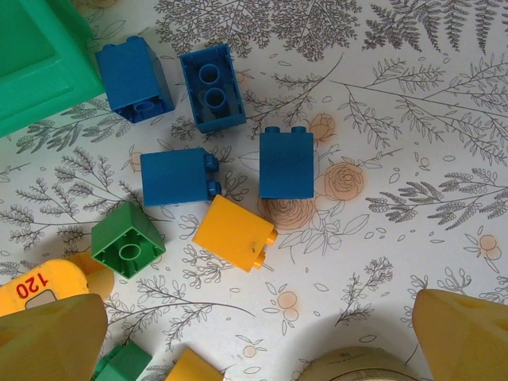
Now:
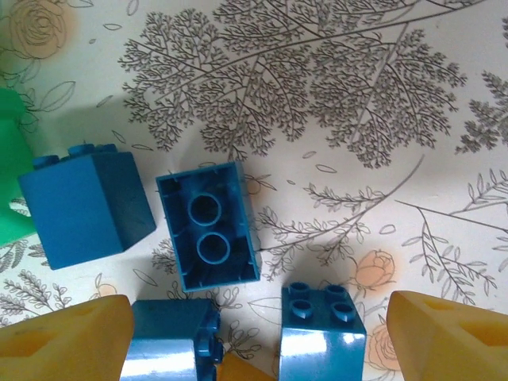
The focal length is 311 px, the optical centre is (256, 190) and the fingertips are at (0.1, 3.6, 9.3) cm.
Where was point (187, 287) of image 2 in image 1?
[198, 124]
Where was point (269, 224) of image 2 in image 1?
[250, 100]
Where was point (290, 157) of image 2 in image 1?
[262, 58]
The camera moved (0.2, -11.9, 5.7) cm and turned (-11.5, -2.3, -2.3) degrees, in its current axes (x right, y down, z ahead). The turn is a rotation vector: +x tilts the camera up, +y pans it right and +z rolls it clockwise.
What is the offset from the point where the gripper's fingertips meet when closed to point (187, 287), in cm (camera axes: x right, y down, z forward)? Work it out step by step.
Same point in image 1: (198, 124)
Lens distortion: small
Corrected for the turn = (198, 124) rotated by (11.5, 2.3, 2.3) degrees = (212, 53)
Parallax in y = 53 - 287 = -234 px
Pixels from centre = 53 - 190 = -137 px
Depth = (focal length * move down - pixels from centre * move ahead) / parallax = (311 * (-11.9) - (-137) * 5.7) / (-234) = (-3700.9 - (-780.9)) / (-234) = -2920 / (-234) = 12.5 cm
Right of the camera = (x - centre x) * depth / focal length = (187 - 256) * 12.5 / 311 = -2.8 cm
Down from the camera = (y - centre y) * depth / focal length = (287 - 190) * 12.5 / 311 = 3.9 cm
Offset = (right, down, depth) - fingertips = (-2.8, 3.9, 12.5) - (0.1, 3.6, 9.3) = (-2.9, 0.3, 3.2) cm
If I closed now, would that point be between the fingertips? no
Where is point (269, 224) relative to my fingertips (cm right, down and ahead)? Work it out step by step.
Same point in image 1: (250, 100)
Lens distortion: small
Corrected for the turn = (250, 100) rotated by (11.5, 2.3, 2.3) degrees = (268, 27)
Parallax in y = 27 - 224 = -197 px
Pixels from centre = 27 - 190 = -163 px
Depth = (focal length * move down - pixels from centre * move ahead) / parallax = (311 * (-11.9) - (-163) * 5.7) / (-197) = (-3700.9 - (-929.1)) / (-197) = -2771.8 / (-197) = 14.1 cm
Right of the camera = (x - centre x) * depth / focal length = (269 - 256) * 14.1 / 311 = 0.6 cm
Down from the camera = (y - centre y) * depth / focal length = (224 - 190) * 14.1 / 311 = 1.5 cm
Offset = (right, down, depth) - fingertips = (0.6, 1.5, 14.1) - (0.1, 3.6, 9.3) = (0.5, -2.1, 4.8) cm
If I closed now, would that point be between the fingertips? no
